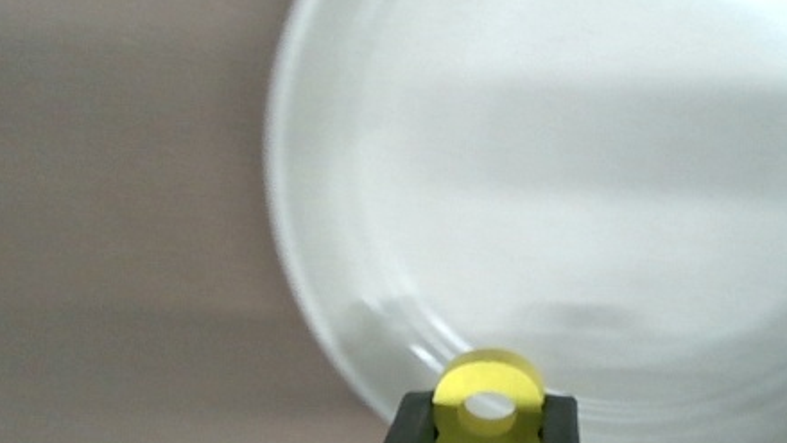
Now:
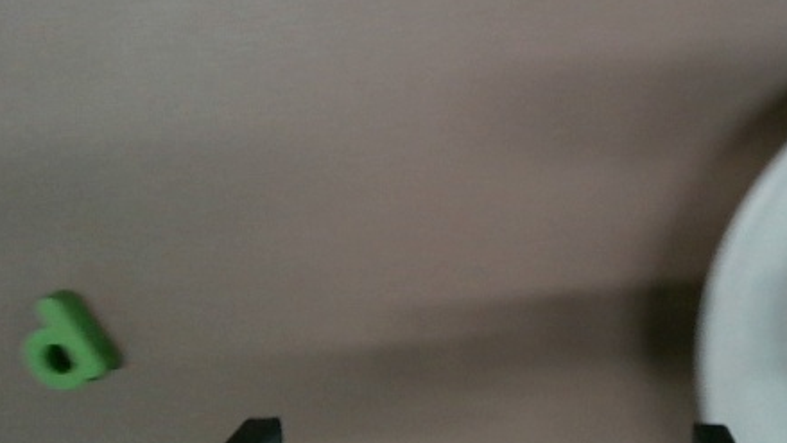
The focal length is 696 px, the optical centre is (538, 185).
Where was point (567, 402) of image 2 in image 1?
[139, 197]
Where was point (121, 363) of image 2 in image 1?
out of view
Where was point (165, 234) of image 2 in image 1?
out of view
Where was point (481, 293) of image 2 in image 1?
[27, 24]
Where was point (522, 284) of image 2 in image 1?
[84, 22]
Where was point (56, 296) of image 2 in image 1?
out of view
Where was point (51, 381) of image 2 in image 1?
out of view
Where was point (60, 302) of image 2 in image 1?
out of view
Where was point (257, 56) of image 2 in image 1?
out of view
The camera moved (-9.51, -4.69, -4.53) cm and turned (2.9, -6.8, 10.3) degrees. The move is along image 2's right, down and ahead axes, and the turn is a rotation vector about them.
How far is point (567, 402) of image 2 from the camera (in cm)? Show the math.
In image 1: (139, 197)
Lens distortion: small
With the camera's turn undone = (139, 197) rotated by (-2.9, 6.8, -10.3) degrees = (251, 291)
Disparity in x = 251 - 567 = -316 px
Pixels from centre = 251 - 538 = -287 px
Depth = (focal length × move right - pixels from centre × move ahead) / disparity = (696 × (-9.51) - (-287) × (-4.53)) / (-316) = (-6618.96 - 1300.11) / (-316) = -7919.07 / (-316) = 25.1 cm
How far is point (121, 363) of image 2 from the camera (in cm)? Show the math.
In image 1: out of view, so can't triangulate
Estimated depth ≈ 24.7 cm
